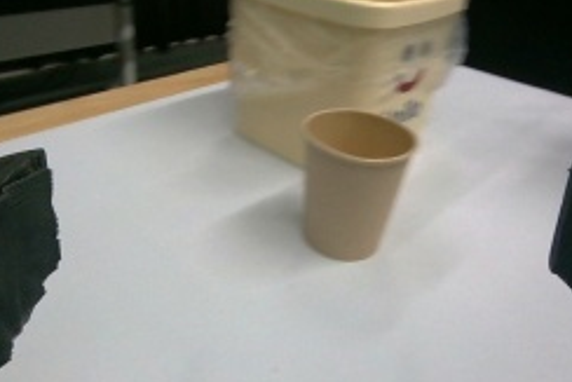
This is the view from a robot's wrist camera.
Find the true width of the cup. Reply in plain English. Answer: Side to side, the width of the cup is about 5.7 cm.
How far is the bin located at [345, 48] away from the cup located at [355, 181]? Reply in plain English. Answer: The actual distance between the bin and the cup is close to 11.5 cm.
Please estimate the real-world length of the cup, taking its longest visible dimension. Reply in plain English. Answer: A ruler laid along the cup would read about 10.0 cm.
